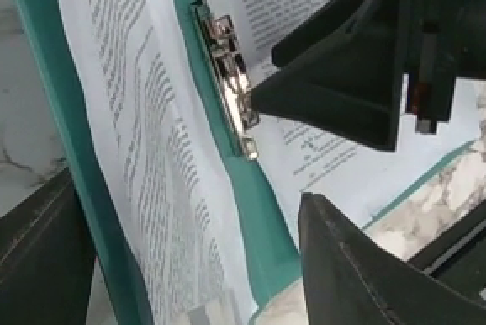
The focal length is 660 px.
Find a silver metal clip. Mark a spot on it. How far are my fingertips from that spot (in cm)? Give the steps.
Where the fingertips would meet: pixel (201, 206), depth: about 14.9 cm
Silver metal clip: pixel (216, 29), depth: about 37.2 cm
Forward = object depth - fingertip depth = 37.2 - 14.9 = 22.3 cm
Right of the fingertips: about -0.1 cm
Down from the fingertips: about -7.1 cm
Total distance = sqrt(forward^2 + right^2 + down^2) = sqrt(22.3^2 + (-0.1)^2 + (-7.1)^2) = 23.4 cm
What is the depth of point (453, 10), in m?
0.28
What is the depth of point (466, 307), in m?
0.08
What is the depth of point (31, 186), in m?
0.33
